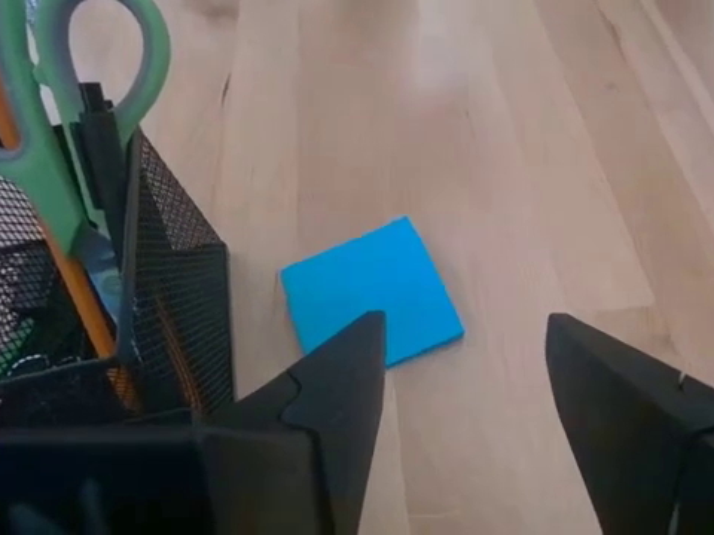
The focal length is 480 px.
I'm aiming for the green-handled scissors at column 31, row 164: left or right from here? Left
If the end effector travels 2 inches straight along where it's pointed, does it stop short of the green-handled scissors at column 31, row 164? Yes
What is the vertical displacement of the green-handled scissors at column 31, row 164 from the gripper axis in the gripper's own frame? 1.2 inches up
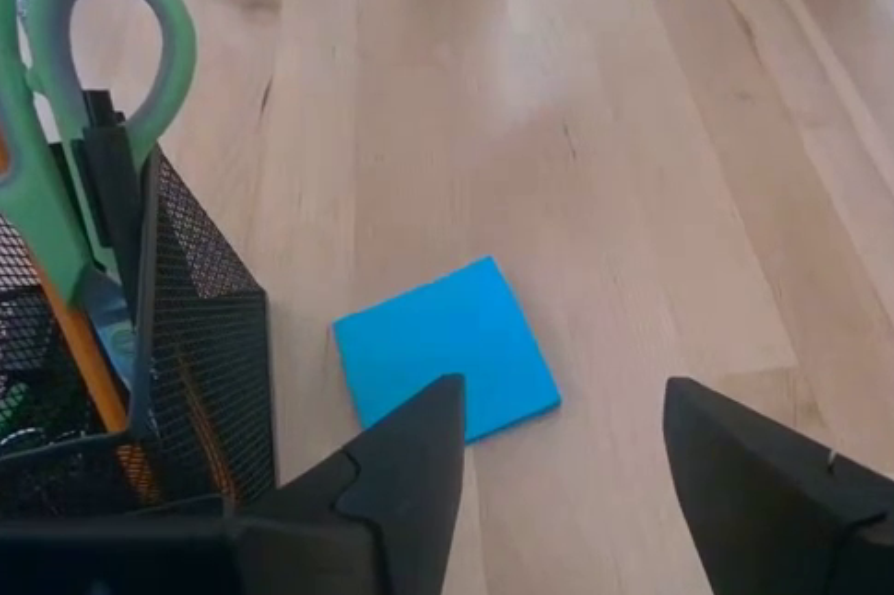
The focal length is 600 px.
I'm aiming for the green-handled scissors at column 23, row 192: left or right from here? Left
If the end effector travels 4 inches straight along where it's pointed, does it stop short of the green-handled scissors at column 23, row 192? No
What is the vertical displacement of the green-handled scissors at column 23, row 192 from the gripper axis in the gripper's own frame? 1.3 inches up
